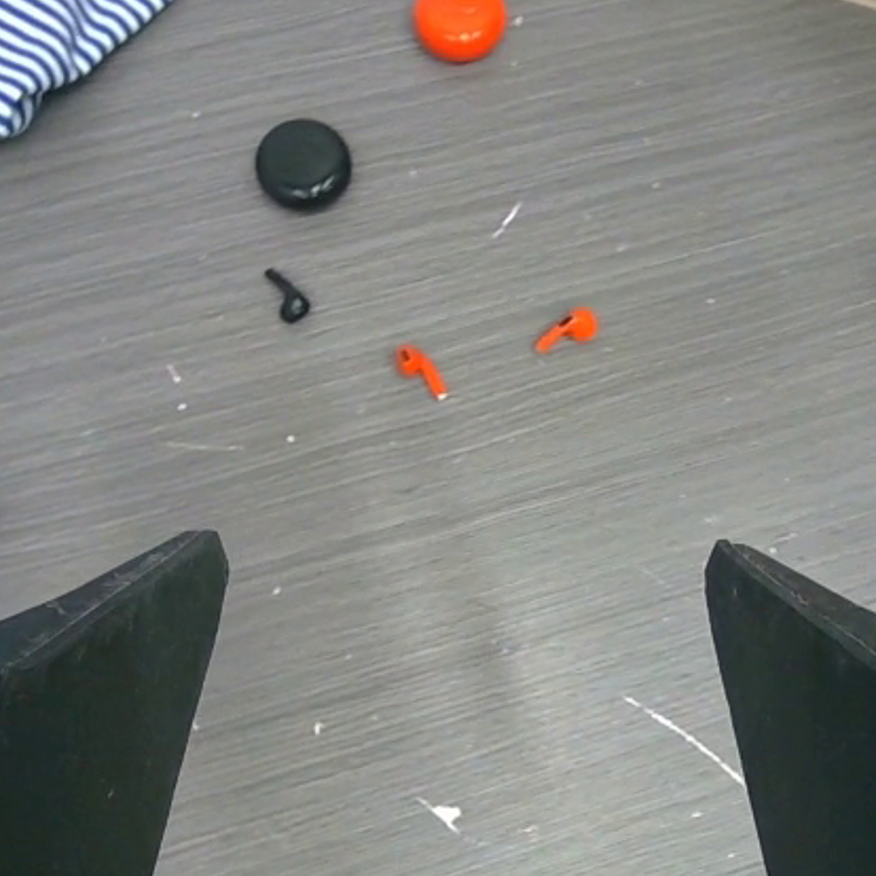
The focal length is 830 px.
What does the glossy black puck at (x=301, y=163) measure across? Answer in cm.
Approx. 4.6 centimetres.
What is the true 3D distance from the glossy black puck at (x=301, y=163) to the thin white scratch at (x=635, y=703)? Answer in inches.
Approx. 12.1 inches.
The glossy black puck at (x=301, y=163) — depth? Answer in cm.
Approx. 41.3 centimetres.
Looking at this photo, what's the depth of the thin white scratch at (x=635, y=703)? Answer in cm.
Approx. 38.3 centimetres.
